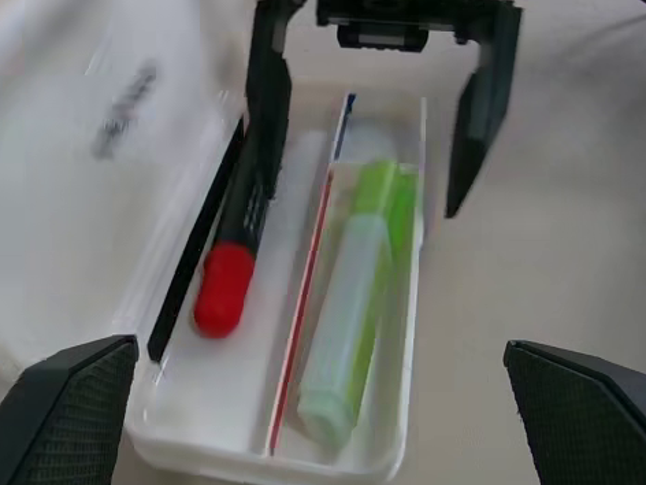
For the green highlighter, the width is 1.9 cm.
